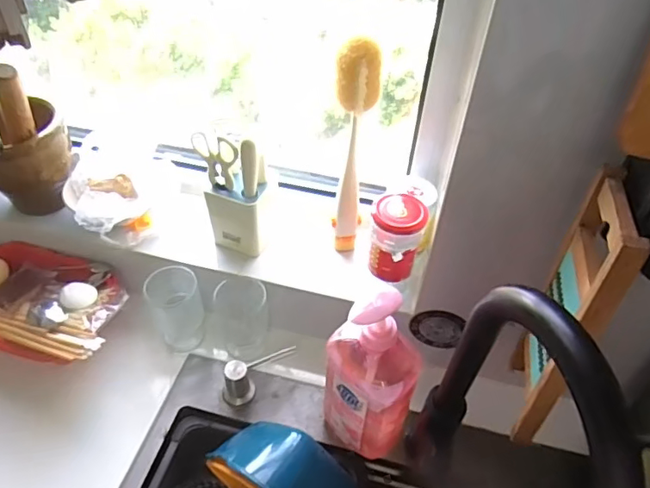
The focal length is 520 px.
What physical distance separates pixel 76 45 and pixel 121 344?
0.429 meters

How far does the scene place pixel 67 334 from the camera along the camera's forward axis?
2.143 ft

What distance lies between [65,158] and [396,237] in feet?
1.575

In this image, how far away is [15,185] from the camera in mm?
717

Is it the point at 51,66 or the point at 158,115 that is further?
the point at 158,115

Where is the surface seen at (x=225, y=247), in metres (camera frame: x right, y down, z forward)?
(-0.139, 0.005, 0.727)

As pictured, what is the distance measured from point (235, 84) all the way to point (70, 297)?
39.4 centimetres

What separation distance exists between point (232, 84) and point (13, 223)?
1.252 feet

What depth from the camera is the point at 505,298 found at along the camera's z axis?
374 millimetres

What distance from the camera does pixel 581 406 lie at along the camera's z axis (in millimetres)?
309

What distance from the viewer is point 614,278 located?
0.349 metres

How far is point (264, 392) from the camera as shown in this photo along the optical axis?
0.713m

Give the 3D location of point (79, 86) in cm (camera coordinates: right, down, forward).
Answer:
(-35.4, -22.7, 76.0)

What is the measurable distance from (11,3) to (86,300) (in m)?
0.603

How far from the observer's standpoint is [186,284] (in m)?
0.689

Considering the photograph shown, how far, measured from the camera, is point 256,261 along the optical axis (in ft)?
2.400

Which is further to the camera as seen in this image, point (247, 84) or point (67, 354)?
point (247, 84)

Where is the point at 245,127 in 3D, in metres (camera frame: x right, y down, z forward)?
(-0.127, -0.187, 0.837)

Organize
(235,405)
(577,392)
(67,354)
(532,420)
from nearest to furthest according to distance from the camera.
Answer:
(577,392) → (532,420) → (67,354) → (235,405)

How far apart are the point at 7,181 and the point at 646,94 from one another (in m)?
0.741

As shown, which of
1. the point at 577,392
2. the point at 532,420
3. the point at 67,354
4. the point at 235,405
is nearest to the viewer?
the point at 577,392

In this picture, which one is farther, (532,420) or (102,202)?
(102,202)

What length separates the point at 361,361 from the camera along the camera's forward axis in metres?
0.528
